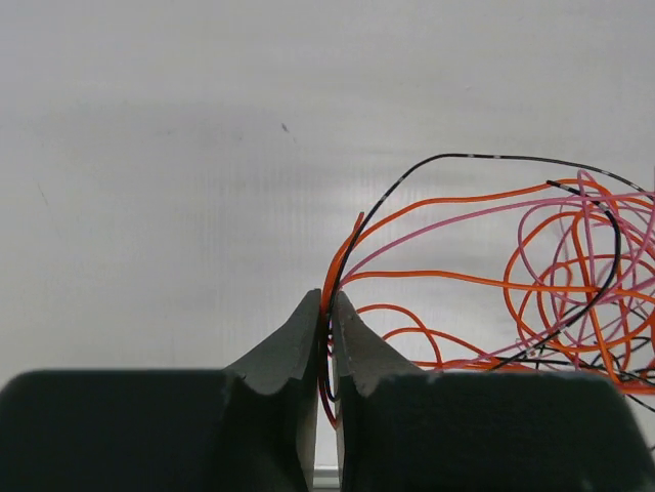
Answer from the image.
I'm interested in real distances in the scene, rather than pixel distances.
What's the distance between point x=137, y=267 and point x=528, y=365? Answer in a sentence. From point x=137, y=267 to point x=528, y=365 it is 12 inches.
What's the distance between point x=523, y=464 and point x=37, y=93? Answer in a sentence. From point x=523, y=464 to point x=37, y=93 it is 14 inches.
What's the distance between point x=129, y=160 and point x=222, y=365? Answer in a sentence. From point x=129, y=160 to point x=222, y=365 it is 7 inches.
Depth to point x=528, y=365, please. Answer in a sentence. The distance between the camera and point x=528, y=365 comes out to 12 inches.
